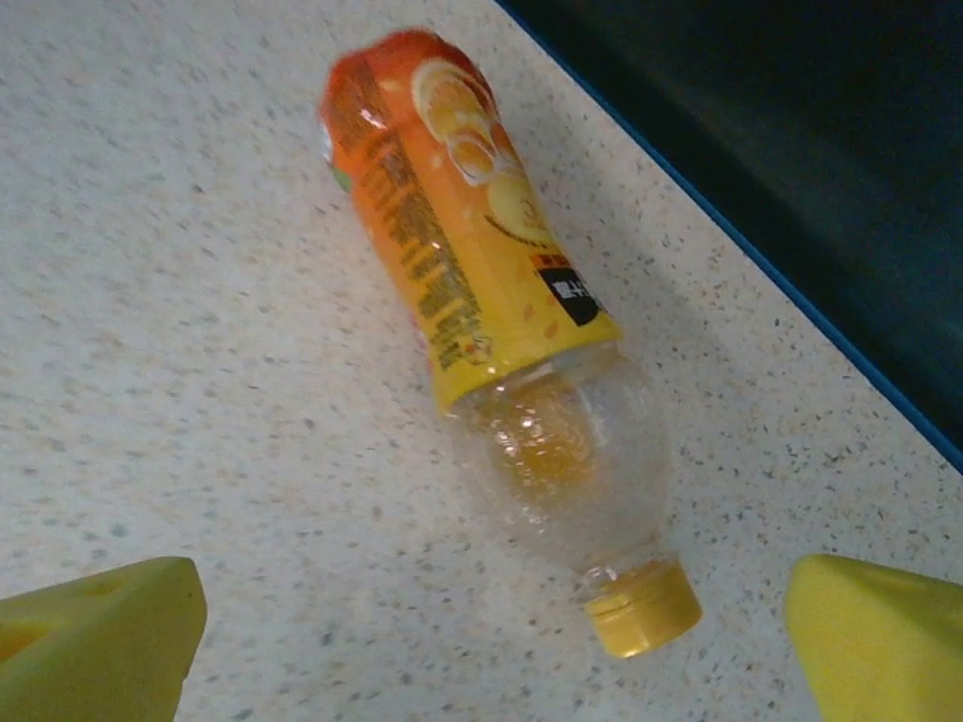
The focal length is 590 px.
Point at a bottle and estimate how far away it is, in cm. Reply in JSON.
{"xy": [557, 417], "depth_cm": 15.8}
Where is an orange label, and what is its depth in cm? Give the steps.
Position in the image: (423, 154)
Endpoints: (375, 244), (526, 176)
Size in the image = sqrt((526 - 375)^2 + (244 - 176)^2) = 166 px
Actual size: about 5.3 cm
Distance from the camera = focal length * actual size / size in the image = 590 * 5.3 / 166 = 18.8 cm
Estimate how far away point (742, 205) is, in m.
0.255
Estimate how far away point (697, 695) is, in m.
0.191
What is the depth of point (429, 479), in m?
0.207
